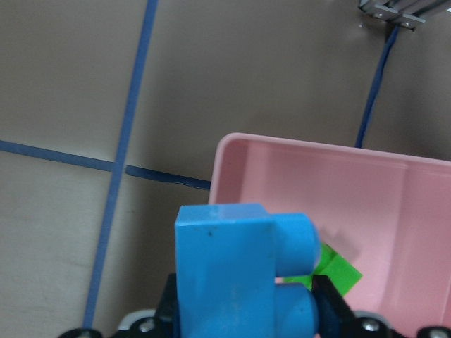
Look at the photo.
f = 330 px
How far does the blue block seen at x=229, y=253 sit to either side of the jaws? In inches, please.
left 0.4 inches
